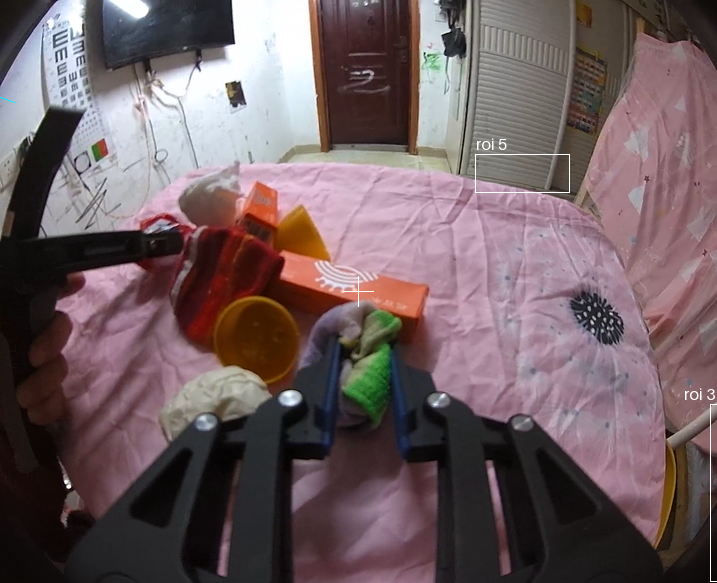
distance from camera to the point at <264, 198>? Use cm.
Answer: Around 20.6 cm
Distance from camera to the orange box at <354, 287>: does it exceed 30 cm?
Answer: No
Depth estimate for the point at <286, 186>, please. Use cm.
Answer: Around 27.3 cm
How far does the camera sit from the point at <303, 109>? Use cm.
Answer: Around 214.0 cm
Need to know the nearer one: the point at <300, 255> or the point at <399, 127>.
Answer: The point at <300, 255>
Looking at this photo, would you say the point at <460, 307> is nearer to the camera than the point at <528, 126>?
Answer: Yes
